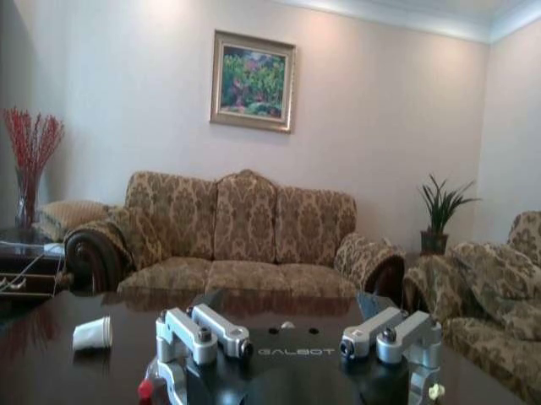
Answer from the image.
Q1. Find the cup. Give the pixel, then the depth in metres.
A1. (91, 333), 0.89 meters

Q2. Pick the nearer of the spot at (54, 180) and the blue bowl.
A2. No blue bowl in view, so I can't say.

